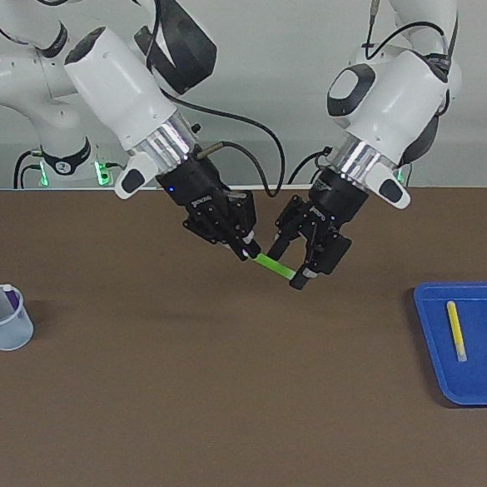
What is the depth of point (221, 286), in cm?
107.5
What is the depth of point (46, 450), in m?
0.870
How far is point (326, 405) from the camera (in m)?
0.928
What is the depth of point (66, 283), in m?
1.073
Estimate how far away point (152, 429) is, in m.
0.895
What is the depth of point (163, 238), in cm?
114.8
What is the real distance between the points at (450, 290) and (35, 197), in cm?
95.6
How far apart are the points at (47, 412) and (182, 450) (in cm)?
25.3
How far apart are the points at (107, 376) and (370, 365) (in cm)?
49.6
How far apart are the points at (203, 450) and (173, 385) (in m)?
0.135
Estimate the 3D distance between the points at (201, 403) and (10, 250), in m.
0.555
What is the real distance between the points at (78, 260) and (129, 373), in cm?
30.1
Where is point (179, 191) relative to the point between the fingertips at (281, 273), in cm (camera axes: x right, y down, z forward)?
-14.6, -10.6, -10.7
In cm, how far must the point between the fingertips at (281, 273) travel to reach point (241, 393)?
27.3
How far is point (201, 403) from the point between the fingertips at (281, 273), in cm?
30.0
